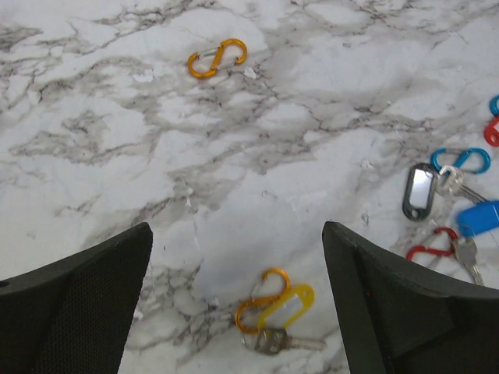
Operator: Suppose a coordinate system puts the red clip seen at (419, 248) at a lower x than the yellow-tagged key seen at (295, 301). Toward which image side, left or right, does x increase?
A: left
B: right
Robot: A
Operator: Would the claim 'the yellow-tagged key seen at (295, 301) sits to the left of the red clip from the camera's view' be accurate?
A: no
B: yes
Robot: B
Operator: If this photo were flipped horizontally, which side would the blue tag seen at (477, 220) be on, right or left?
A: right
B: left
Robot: B
